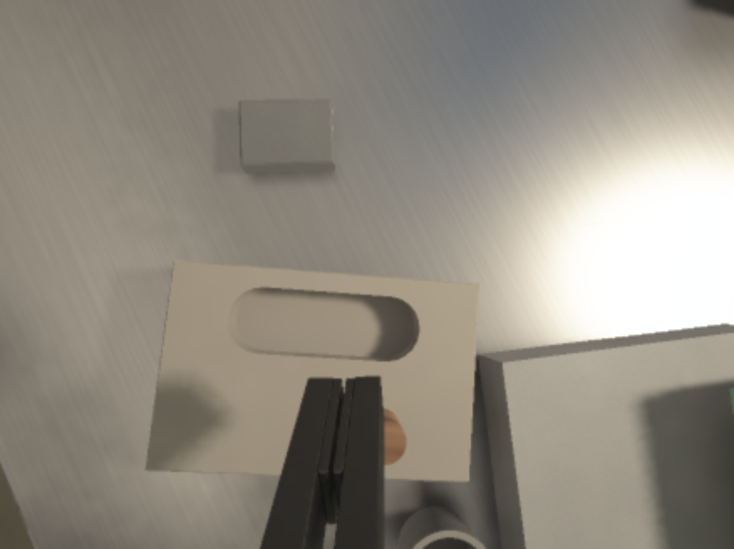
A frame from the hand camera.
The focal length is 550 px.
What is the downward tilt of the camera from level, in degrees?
86
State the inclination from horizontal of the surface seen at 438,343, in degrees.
0
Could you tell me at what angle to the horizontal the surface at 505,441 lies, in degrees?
89
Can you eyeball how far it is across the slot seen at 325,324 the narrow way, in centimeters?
2.2
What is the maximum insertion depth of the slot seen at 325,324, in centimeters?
1.5
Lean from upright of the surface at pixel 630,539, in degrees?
90
